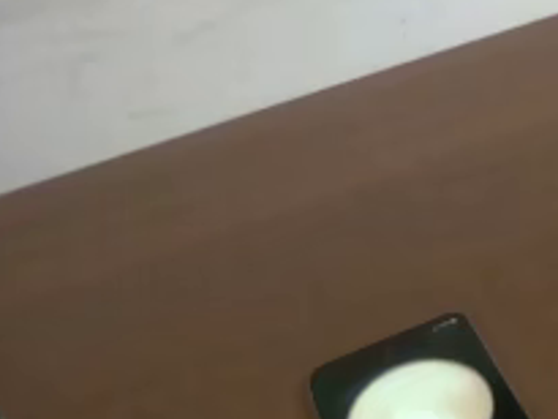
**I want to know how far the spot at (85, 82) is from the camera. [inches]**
24.7

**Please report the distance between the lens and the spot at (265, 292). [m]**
0.454

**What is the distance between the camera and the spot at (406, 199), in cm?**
48.2

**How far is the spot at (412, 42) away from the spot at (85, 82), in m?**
0.227

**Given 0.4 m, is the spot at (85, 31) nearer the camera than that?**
No.

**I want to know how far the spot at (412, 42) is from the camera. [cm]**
63.0

